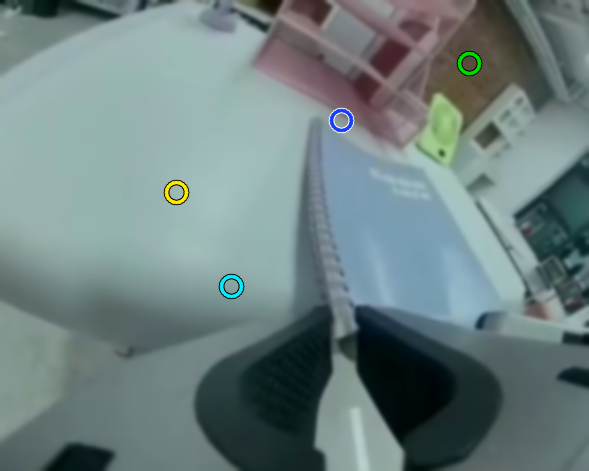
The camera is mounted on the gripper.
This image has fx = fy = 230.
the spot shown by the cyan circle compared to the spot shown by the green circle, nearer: spot shown by the cyan circle
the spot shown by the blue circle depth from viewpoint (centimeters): 33
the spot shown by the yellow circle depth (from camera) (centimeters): 14
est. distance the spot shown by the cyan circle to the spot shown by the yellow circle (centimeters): 7
